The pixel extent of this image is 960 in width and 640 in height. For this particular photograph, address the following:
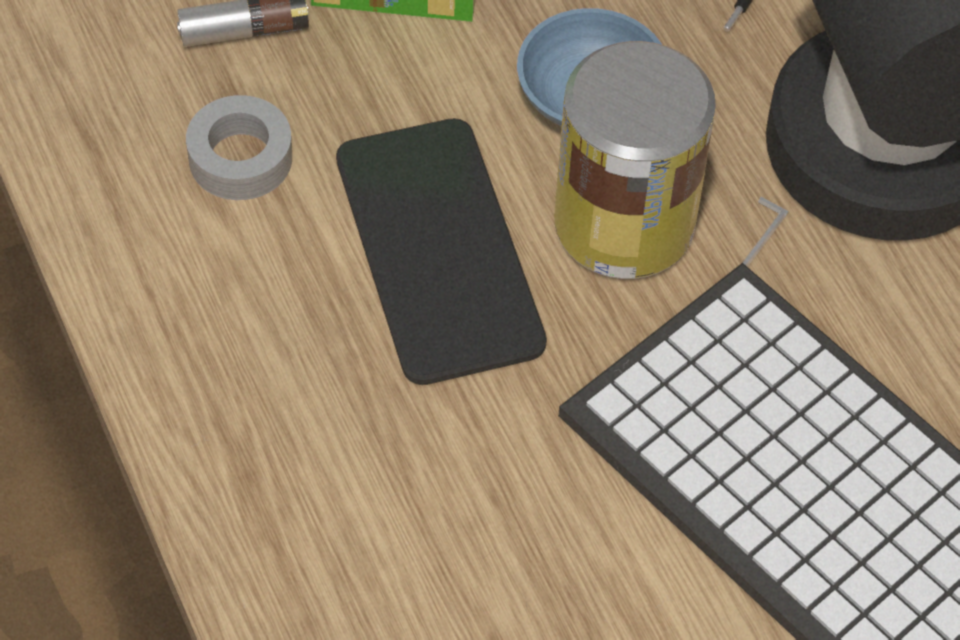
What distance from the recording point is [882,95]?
1.14 m

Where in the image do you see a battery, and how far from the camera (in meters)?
[240, 20], 1.289 meters

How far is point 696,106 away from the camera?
114.7cm

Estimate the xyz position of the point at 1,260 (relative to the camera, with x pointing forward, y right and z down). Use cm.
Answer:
(233.6, -47.3, -5.9)

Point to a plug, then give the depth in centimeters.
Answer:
(738,10), 131.7 centimeters

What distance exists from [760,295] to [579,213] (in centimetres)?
10.2

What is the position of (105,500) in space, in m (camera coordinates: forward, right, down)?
(2.192, -0.348, 0.168)

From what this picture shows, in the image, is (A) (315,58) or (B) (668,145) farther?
(A) (315,58)

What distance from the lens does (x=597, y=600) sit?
1123 millimetres

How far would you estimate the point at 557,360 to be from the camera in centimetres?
119.6

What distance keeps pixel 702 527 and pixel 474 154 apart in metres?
0.25

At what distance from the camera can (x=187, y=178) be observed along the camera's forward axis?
1253mm

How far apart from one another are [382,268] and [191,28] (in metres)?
0.18

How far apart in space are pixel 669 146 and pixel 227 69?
284 millimetres

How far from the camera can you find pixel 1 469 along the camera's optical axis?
220.8 centimetres

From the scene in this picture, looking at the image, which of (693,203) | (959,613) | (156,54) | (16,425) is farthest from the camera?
(16,425)

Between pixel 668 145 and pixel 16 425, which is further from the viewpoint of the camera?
pixel 16 425

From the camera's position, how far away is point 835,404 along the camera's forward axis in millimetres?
1165

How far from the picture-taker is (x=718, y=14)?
1.32 m
